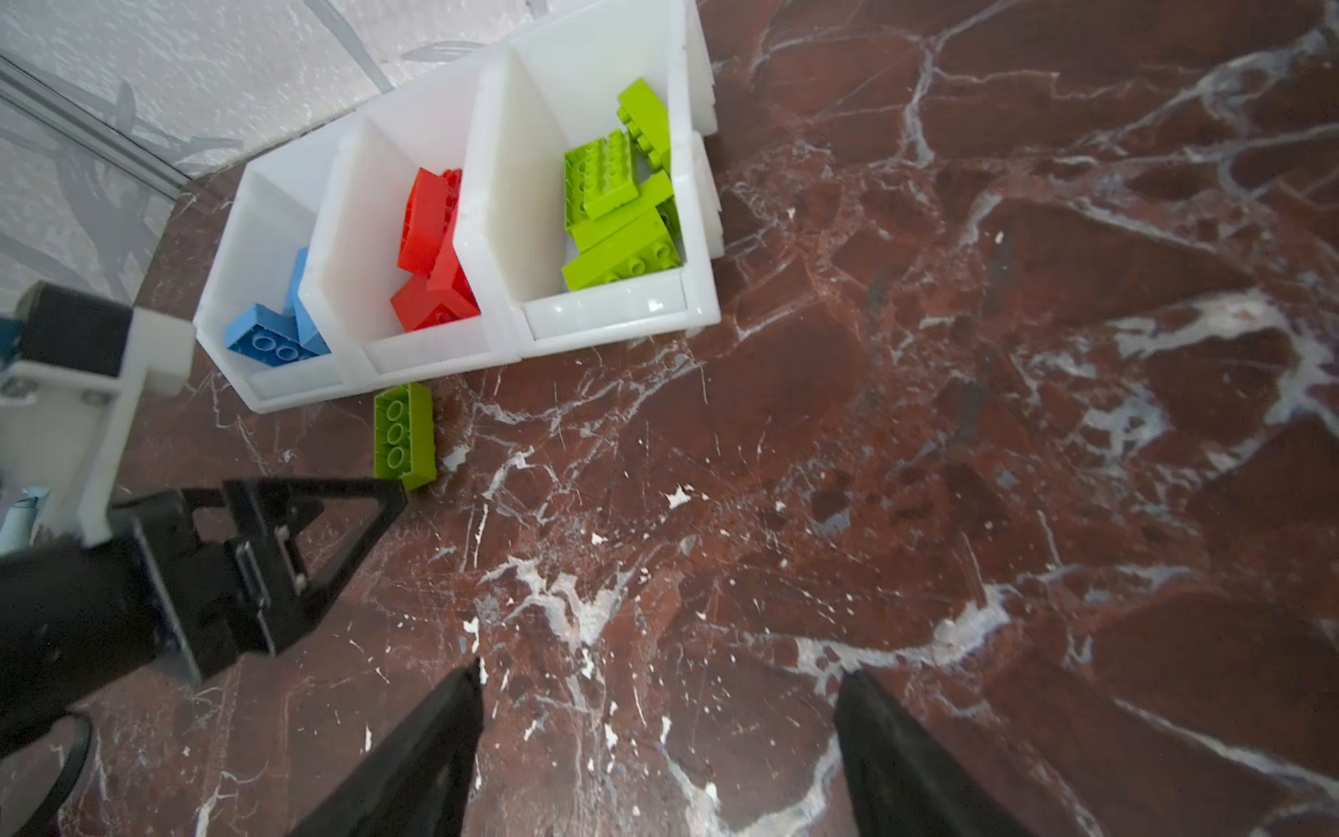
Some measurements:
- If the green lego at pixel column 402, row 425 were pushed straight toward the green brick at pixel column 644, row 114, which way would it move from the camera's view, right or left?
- right
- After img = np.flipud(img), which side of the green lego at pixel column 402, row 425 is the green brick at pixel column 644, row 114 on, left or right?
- right
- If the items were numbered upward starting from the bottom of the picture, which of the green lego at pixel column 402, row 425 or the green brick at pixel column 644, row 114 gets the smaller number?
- the green lego
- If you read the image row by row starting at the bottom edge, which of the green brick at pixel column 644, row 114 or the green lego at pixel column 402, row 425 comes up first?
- the green lego
